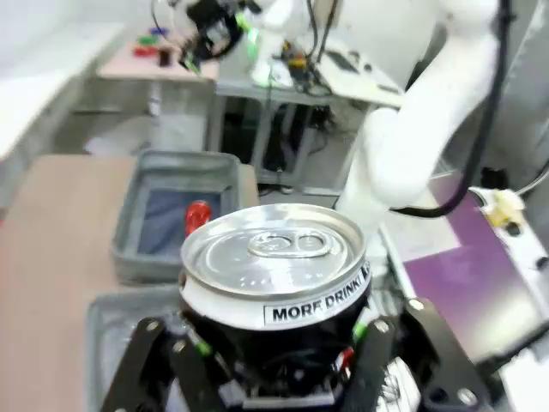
(1) Depth estimate for the dark can near column 277, row 284, please. Roughly is fine. Reply in plain English.
Solution: It's 9cm away.
(2) Camera-to-point column 339, row 187 range? Roughly is fine. Reply in plain English.
Solution: Its depth is about 222cm.
(3) Estimate the distance from the camera to point column 52, row 347. Roughly is fine. Reply in plain English.
Solution: 37cm from the camera.
(4) Give the depth of point column 374, row 305 relative to the camera. Roughly is fine. Reply in plain English.
Solution: Close to 72cm.
(5) Of point column 143, row 93 and point column 190, row 15, which has the smaller depth? Reply in plain English.
Solution: Pretty sure it's point column 190, row 15.
(6) Length of the straight line joining point column 190, row 15 and the dark can near column 277, row 284? Roughly is fine. Reply in plain English.
Solution: I get 49cm.
(7) Compare the depth of point column 453, row 372 and point column 321, row 63; which is closer to the camera? Reply in plain English.
Solution: point column 453, row 372
